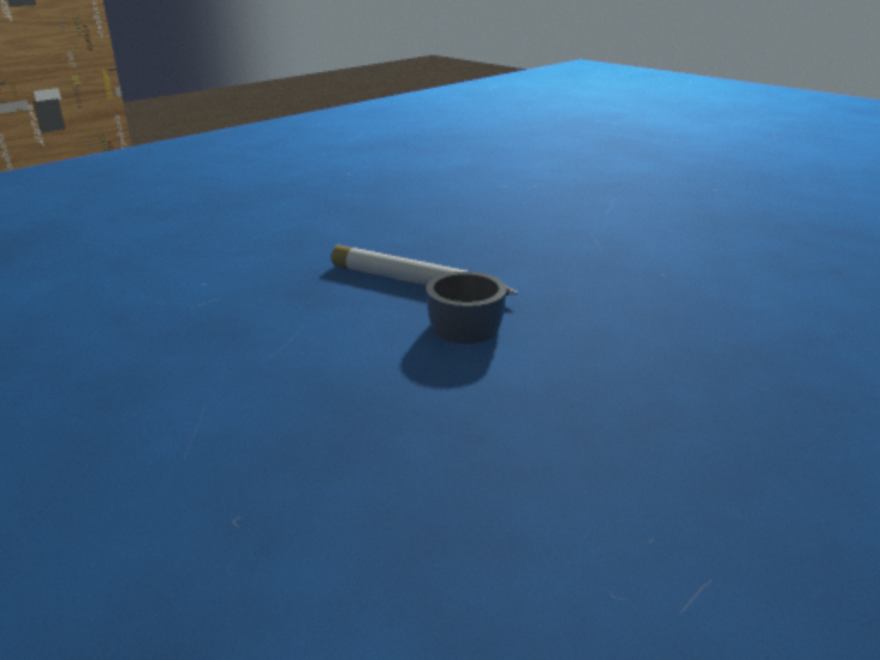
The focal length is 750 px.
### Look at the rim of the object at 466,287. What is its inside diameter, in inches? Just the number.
1

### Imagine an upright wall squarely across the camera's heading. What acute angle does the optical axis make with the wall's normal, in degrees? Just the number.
29

